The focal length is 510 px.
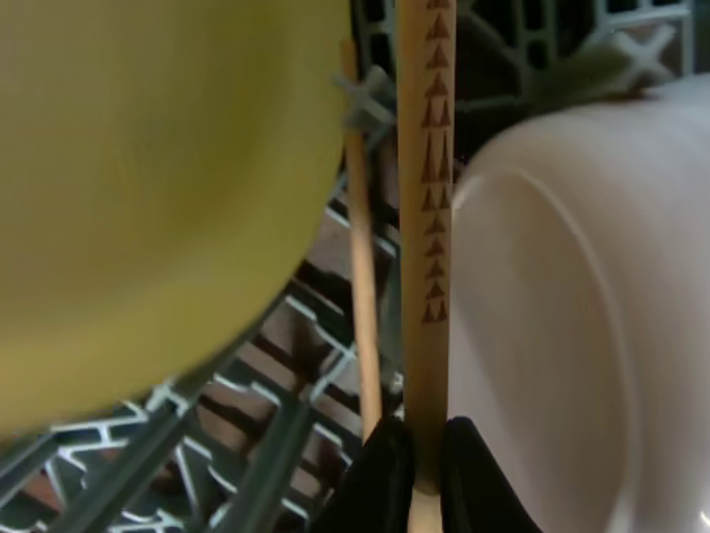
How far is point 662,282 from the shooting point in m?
0.066

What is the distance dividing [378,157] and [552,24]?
69 mm

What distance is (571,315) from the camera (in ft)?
0.266

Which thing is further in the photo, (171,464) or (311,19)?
(171,464)

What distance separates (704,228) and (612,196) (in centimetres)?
1.4

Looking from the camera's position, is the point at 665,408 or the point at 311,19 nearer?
the point at 665,408

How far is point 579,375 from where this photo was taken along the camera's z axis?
8.1cm

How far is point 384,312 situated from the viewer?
0.584 feet

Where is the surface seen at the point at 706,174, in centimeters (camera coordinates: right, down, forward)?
(5.0, -1.3, 6.7)

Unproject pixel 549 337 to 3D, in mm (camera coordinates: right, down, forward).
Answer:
(35, 13, 89)

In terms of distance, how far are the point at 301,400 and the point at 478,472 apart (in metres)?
0.141

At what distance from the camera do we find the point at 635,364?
2.66 inches

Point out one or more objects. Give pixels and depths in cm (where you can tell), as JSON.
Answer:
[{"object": "yellow plate", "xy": [102, 188]}, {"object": "white bowl", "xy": [665, 298], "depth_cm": 6.5}]

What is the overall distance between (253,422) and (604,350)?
0.575ft

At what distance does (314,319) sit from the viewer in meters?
0.192

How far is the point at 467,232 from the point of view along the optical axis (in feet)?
0.379

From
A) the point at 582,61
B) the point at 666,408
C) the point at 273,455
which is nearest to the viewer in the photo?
the point at 666,408

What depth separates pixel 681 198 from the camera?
67 millimetres
